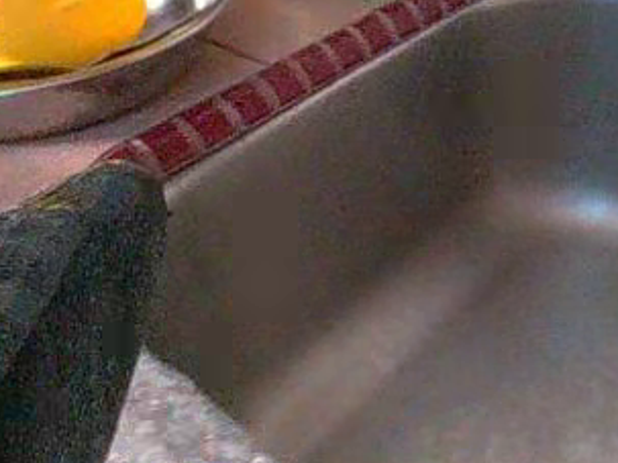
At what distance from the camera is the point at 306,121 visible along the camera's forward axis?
33.8cm

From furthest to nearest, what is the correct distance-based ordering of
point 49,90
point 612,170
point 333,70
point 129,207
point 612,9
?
point 612,170
point 612,9
point 333,70
point 49,90
point 129,207

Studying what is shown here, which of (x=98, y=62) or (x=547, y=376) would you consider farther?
(x=547, y=376)

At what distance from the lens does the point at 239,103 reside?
0.32m

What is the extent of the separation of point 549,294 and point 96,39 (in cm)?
27.2

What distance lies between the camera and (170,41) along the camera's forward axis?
0.30 meters

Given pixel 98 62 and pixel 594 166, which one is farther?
pixel 594 166

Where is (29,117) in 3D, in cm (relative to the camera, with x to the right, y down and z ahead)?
(-9.7, -4.0, 28.9)

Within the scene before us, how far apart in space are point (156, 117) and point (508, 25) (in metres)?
0.20

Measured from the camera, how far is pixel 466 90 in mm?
414

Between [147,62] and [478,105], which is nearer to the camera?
[147,62]

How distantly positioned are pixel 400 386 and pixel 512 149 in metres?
0.14

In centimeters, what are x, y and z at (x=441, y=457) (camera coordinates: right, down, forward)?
(5.9, 10.0, 37.2)

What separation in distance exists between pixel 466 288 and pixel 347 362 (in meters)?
0.08

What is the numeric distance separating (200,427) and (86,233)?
93mm

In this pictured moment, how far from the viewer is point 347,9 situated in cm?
37.7

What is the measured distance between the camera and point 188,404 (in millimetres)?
171

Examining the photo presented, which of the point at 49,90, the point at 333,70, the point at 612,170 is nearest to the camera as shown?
the point at 49,90

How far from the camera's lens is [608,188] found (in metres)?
0.45

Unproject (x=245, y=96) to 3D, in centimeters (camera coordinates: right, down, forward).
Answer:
(-2.5, -5.4, 32.3)

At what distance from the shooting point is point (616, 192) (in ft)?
1.47

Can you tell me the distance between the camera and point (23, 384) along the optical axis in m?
0.07

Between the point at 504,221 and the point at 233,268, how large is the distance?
189mm
